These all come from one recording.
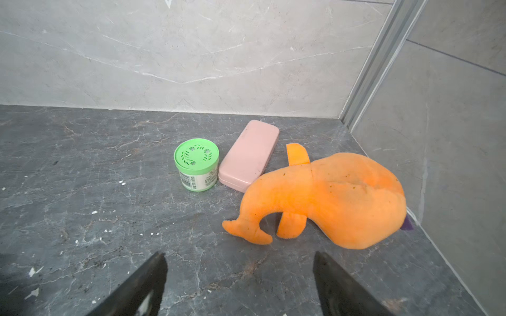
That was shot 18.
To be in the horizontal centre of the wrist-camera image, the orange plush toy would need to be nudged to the left.
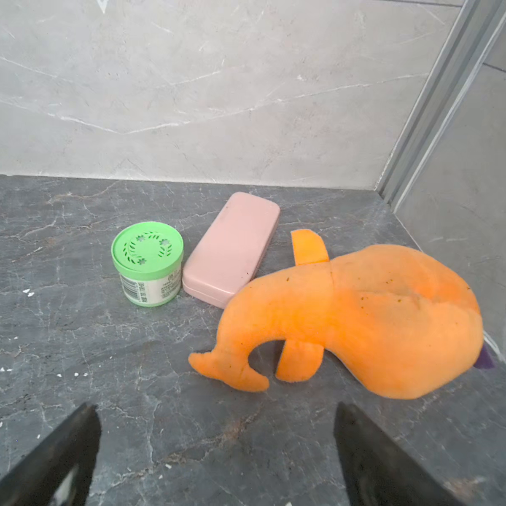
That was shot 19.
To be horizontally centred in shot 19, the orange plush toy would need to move left.
